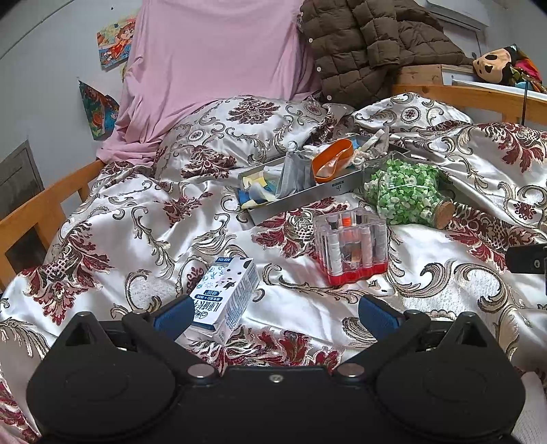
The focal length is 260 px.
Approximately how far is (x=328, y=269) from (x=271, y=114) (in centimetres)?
64.1

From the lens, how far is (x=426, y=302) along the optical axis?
0.774ft

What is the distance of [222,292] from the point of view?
0.890ft

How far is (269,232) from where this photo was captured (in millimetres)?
388

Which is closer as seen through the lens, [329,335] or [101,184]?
[329,335]

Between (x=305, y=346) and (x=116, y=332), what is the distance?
158mm

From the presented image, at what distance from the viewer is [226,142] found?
0.697 metres

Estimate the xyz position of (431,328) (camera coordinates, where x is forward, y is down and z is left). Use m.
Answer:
(0.084, 0.038, -0.062)

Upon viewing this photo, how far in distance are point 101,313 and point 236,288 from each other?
167 mm

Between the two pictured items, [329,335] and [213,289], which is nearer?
[329,335]

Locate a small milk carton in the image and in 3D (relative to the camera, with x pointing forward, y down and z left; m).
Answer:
(225, 295), at (0.266, 0.065, 0.054)

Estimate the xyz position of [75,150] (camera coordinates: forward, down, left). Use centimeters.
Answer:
(103.9, -46.9, 112.4)

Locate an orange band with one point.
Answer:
(333, 160)

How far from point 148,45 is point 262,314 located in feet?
4.188

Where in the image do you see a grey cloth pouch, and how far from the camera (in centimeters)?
(294, 174), 44.0 centimeters

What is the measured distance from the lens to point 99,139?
1.050 metres

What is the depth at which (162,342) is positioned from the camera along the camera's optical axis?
7.3 centimetres

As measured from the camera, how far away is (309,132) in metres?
0.706

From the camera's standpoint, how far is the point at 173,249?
1.298 ft

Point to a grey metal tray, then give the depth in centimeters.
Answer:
(307, 196), 45.1 centimeters
